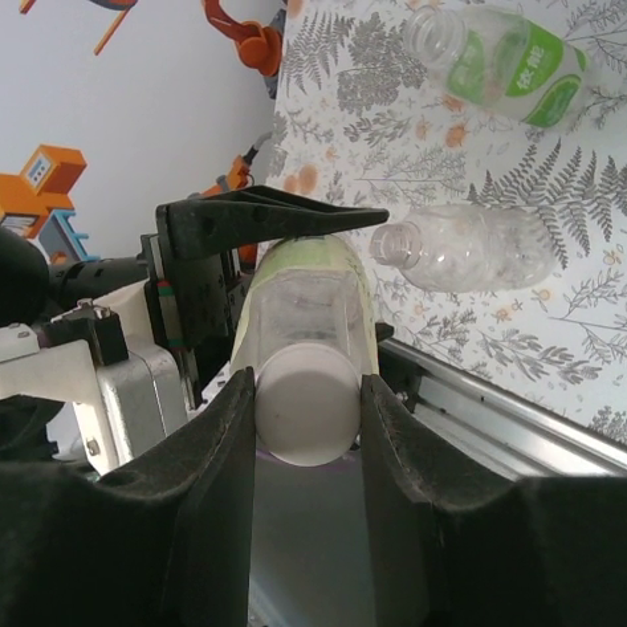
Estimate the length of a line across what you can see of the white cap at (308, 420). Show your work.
Actual span ≈ 3.4 cm
Edge pixels: (308, 342), (308, 465)
Span in the image = 465 − 342 = 123 px
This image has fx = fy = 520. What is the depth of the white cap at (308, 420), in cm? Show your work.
Depth = focal length × actual span ÷ span in the image = 520 × 3.4 ÷ 123 = 14.4 cm
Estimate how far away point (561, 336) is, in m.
0.41
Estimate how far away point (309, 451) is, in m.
0.14
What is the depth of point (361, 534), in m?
0.61
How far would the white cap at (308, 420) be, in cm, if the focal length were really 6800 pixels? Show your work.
Depth = focal length × actual span ÷ span in the image = 6800 × 3.4 ÷ 123 = 188.0 cm
